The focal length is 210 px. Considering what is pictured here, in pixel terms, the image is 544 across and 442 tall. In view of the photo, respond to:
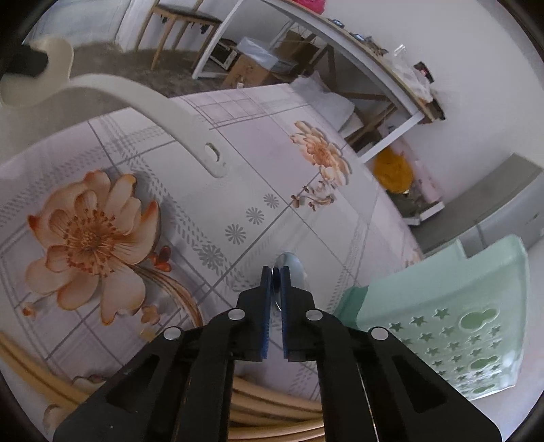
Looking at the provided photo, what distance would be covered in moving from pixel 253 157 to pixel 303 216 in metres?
0.069

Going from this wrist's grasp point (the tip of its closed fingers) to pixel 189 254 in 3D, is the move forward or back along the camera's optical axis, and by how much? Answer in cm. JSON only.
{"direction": "back", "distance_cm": 2.4}

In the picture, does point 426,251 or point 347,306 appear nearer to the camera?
point 347,306

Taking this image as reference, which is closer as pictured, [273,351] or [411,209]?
[273,351]

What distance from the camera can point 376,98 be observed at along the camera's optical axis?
1.253 metres

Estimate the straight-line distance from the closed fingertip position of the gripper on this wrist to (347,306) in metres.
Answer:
0.062

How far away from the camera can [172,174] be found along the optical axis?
4.74 inches

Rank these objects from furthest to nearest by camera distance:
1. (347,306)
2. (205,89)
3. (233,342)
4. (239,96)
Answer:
(205,89), (239,96), (347,306), (233,342)

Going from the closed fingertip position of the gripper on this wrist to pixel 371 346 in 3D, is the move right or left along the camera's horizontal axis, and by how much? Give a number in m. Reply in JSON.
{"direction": "right", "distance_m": 0.031}

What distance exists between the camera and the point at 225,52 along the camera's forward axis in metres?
1.191

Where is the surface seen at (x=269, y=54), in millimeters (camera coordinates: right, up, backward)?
(-46, 903, -846)

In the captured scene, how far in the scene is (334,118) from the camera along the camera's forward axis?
3.861ft

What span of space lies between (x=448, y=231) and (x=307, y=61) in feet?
6.201

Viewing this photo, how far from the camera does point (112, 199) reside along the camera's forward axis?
88mm

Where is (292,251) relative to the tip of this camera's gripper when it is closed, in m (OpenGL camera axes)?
(0.009, 0.016, -0.024)

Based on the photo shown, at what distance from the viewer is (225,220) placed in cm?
13.1

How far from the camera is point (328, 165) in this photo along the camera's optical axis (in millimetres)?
265

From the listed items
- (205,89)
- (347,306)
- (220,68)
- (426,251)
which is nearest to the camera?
(347,306)

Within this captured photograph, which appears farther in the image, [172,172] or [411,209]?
[411,209]

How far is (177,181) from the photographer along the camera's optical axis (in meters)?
0.121

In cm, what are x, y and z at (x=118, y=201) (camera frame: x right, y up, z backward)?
(-8.9, 1.2, -9.0)

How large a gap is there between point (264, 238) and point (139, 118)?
0.450 feet

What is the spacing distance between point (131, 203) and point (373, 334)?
0.131 m

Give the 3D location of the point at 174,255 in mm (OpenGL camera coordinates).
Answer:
(-54, -17, -100)

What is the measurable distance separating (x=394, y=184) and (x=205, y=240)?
5.139 ft

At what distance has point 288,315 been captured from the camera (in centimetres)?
7.9

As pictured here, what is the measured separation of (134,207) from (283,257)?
0.097m
